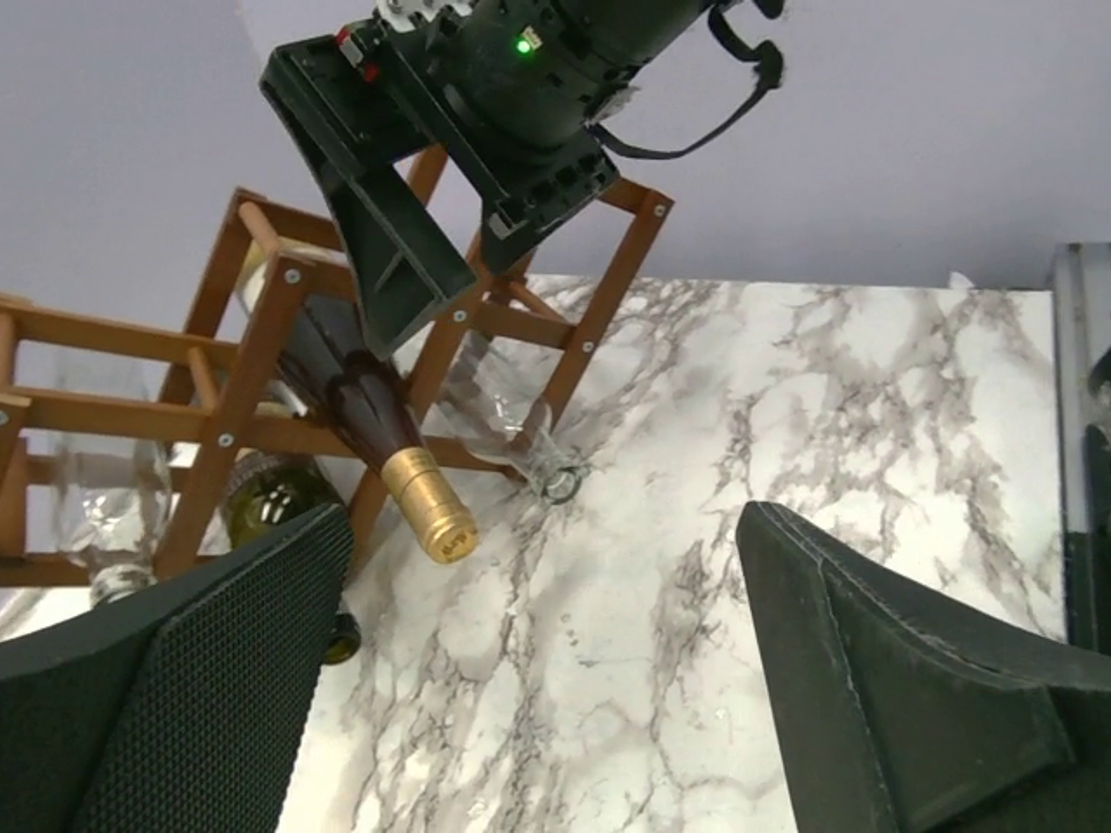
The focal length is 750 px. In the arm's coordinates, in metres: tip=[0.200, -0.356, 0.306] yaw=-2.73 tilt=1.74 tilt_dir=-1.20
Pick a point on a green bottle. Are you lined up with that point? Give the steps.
Green bottle: at (278, 486)
Going straight down, the gripper lands: below the image
Error right in the image ≈ -0.221 m
Error up in the image ≈ 0.231 m
Image right, in the arm's axes = (cos(yaw), sin(yaw)) = (cos(-2.73), sin(-2.73)) = (-0.916, -0.400)
Image up, in the arm's axes = (-sin(yaw), cos(yaw)) = (0.400, -0.916)
Move = error right × image right + error up × image up = -0.221 × (-0.916, -0.400) + 0.231 × (0.400, -0.916) = (0.295, -0.123) m
Goal = tip + move = (0.200, -0.356) + (0.295, -0.123) = (0.495, -0.479) m
Distance to move = √(0.295² + (-0.123)²) = 0.320 m
Lined up (within 0.02 m)? 0.320 ≥ 0.02, so no
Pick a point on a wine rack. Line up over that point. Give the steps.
Wine rack: at (202, 412)
Going straight down, the gripper lands: below the image
Error right in the image ≈ -0.233 m
Error up in the image ≈ 0.227 m
Image right, in the arm's axes = (cos(yaw), sin(yaw)) = (cos(-2.73), sin(-2.73)) = (-0.916, -0.400)
Image up, in the arm's axes = (-sin(yaw), cos(yaw)) = (0.400, -0.916)
Move = error right × image right + error up × image up = -0.233 × (-0.916, -0.400) + 0.227 × (0.400, -0.916) = (0.304, -0.115) m
Goal = tip + move = (0.200, -0.356) + (0.304, -0.115) = (0.504, -0.471) m
Distance to move = √(0.304² + (-0.115)²) = 0.325 m
Lined up before the move (within 0.02 m)? 0.325 ≥ 0.02, so no
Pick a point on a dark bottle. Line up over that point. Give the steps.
Dark bottle: at (344, 382)
Going straight down, the gripper lands: below the image
Error right in the image ≈ -0.159 m
Error up in the image ≈ 0.251 m
Image right, in the arm's axes = (cos(yaw), sin(yaw)) = (cos(-2.73), sin(-2.73)) = (-0.916, -0.400)
Image up, in the arm's axes = (-sin(yaw), cos(yaw)) = (0.400, -0.916)
Move = error right × image right + error up × image up = -0.159 × (-0.916, -0.400) + 0.251 × (0.400, -0.916) = (0.246, -0.166) m
Goal = tip + move = (0.200, -0.356) + (0.246, -0.166) = (0.446, -0.522) m
Distance to move = √(0.246² + (-0.166)²) = 0.297 m
Lined up before the move (within 0.02 m)? 0.297 ≥ 0.02, so no
